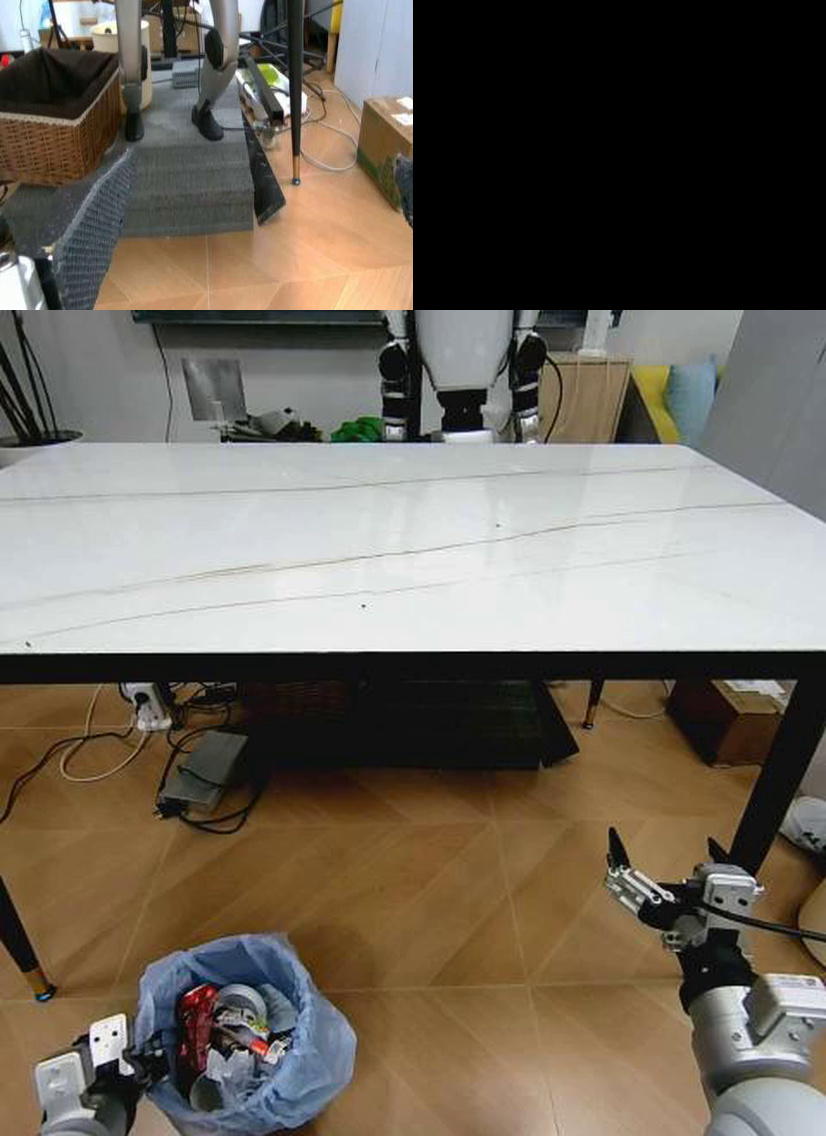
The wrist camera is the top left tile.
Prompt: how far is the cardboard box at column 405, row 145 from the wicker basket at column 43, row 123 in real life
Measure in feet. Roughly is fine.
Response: 4

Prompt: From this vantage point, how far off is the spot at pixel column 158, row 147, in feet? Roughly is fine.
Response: 4

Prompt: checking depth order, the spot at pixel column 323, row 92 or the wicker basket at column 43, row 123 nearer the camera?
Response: wicker basket at column 43, row 123

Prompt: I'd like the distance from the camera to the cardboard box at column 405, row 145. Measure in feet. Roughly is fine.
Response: 3

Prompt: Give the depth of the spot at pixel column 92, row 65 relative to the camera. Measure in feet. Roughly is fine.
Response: 4

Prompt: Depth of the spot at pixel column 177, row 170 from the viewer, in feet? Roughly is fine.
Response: 3

